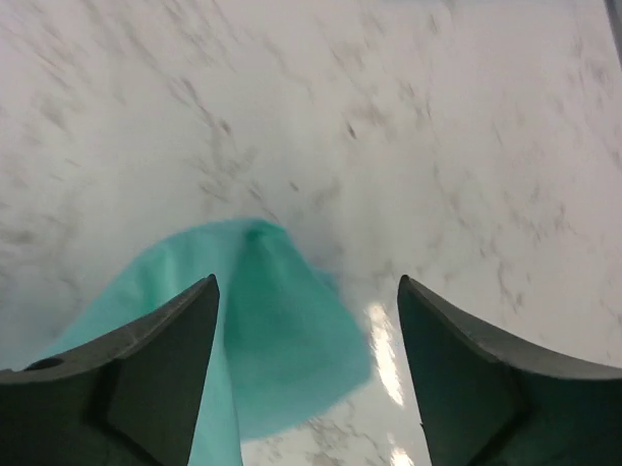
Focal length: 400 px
From where the picture was taken, the point at x=381, y=107 is about 404mm away.
The point at x=394, y=445 and the point at x=138, y=150 sit about 384mm from each other.
In camera coordinates, the point at x=432, y=122 has a depth of 399mm.
The distance from the camera to the point at x=138, y=150 is 414mm.
As the crow flies, the point at x=314, y=25 to the point at x=381, y=107 is 116mm.
The point at x=394, y=445 is at a depth of 361mm.
